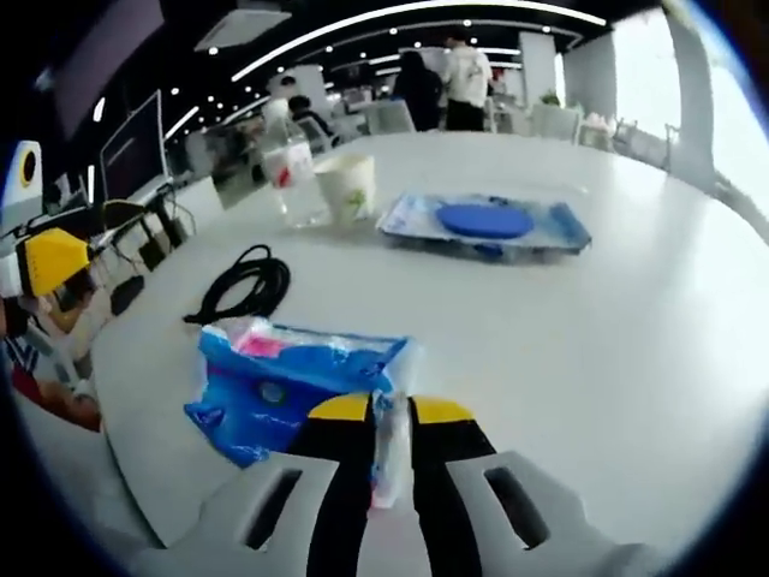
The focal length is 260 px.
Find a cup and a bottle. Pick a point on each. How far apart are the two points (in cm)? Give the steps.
Cup: pixel (345, 174), depth: about 23.7 cm
Bottle: pixel (284, 147), depth: about 25.4 cm
Offset across the image: about 9.7 cm
Depth offset = 25.4 - 23.7 = 1.7 cm
Straight-line distance = sqrt(offset across the image^2 + depth offset^2) = sqrt(9.7^2 + 1.7^2) = 9.8 cm
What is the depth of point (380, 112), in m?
2.066
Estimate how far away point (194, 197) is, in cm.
133.9
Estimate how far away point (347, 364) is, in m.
0.131
